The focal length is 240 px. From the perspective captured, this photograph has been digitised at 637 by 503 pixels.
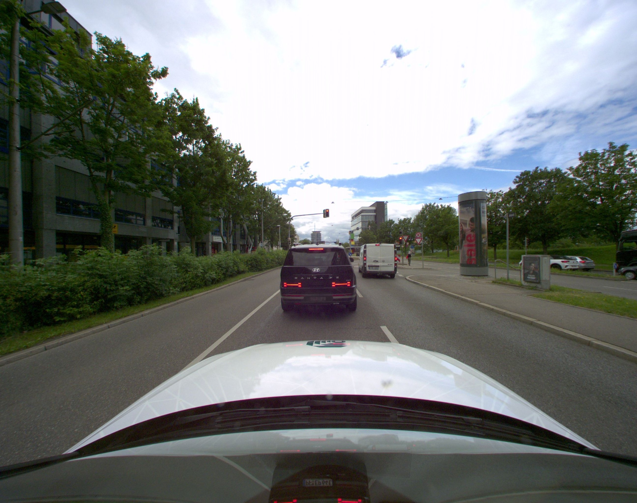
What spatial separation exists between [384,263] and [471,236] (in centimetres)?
541

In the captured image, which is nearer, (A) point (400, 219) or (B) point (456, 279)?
(B) point (456, 279)

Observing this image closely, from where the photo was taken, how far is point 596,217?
73.1 ft

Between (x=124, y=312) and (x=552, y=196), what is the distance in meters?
42.8

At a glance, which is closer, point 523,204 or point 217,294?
point 217,294

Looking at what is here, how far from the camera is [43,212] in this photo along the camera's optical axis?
13.2m

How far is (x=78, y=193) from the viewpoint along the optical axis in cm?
1509

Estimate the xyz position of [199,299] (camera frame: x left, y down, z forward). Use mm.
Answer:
(4411, 1740, 8545)

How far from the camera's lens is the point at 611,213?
21.7 m

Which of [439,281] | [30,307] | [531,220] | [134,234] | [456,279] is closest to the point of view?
[30,307]

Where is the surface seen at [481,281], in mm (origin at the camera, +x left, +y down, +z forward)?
(-7163, 1414, 10780)

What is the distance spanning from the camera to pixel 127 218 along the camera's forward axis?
18.8 metres

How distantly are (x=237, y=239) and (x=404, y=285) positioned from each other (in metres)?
38.1

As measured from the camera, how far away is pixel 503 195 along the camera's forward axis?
34.2 meters

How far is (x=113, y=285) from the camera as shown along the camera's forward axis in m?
6.23

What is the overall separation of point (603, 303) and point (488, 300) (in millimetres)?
2510

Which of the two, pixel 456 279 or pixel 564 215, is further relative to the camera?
pixel 564 215

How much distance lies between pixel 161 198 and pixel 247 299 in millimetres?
20360

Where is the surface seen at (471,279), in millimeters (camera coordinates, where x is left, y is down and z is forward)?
(-7340, 1452, 11783)

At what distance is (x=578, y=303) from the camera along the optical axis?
6.02 metres

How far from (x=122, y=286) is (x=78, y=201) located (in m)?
13.8

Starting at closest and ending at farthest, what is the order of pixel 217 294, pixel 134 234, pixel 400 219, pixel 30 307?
pixel 30 307 → pixel 217 294 → pixel 134 234 → pixel 400 219

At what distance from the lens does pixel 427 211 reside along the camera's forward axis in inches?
2563
